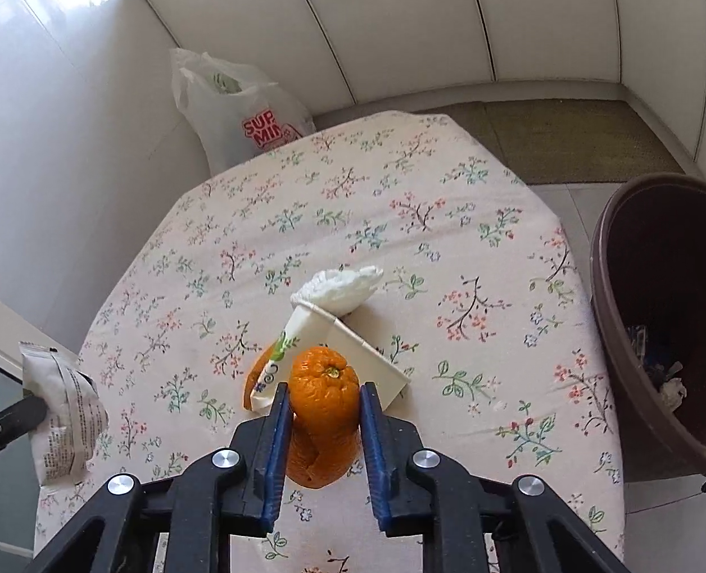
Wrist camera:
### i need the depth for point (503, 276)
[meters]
about 0.248 m

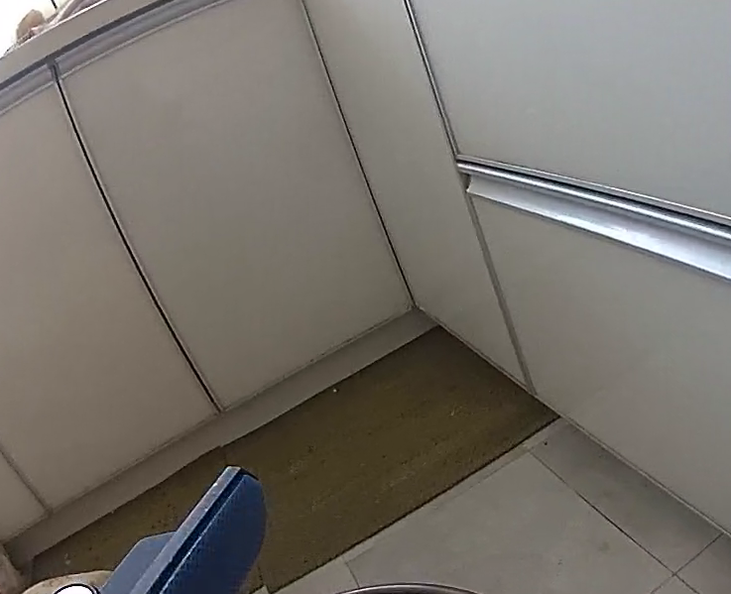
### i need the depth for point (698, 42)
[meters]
about 0.271 m

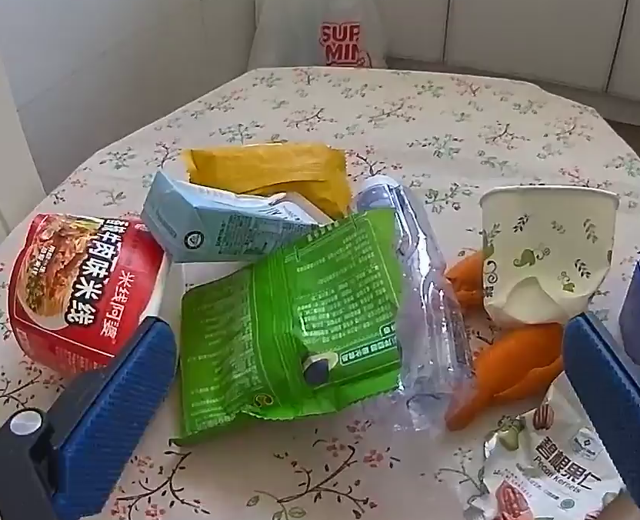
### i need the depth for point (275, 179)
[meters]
about 0.346 m

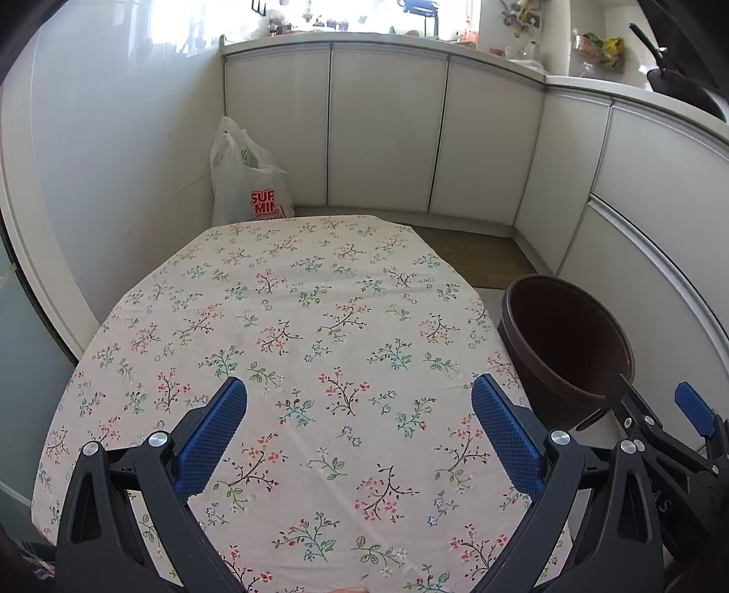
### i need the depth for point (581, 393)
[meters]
about 0.240 m

